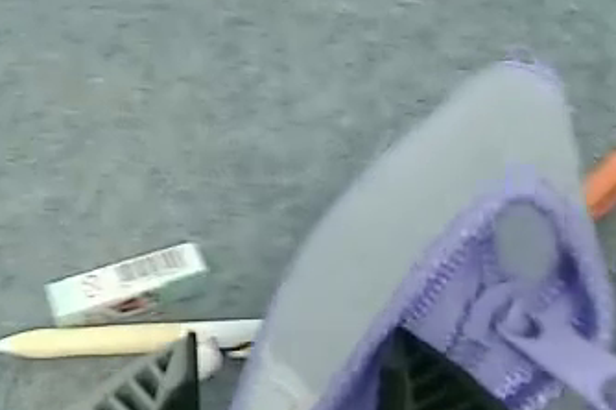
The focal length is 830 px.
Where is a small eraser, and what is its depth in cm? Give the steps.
Pixel: (128, 289)
Edge pixels: (51, 313), (205, 265)
Size in the image = √((205 - 51)² + (313 - 265)²) = 161 px
Physical size ≈ 6.0 cm
Depth = focal length × physical size / size in the image = 830 × 6.0 / 161 = 30.9 cm
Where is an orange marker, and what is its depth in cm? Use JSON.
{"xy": [611, 181], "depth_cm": 36.8}
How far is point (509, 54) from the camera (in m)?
0.431
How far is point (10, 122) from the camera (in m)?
0.383
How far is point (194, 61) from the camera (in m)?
0.414
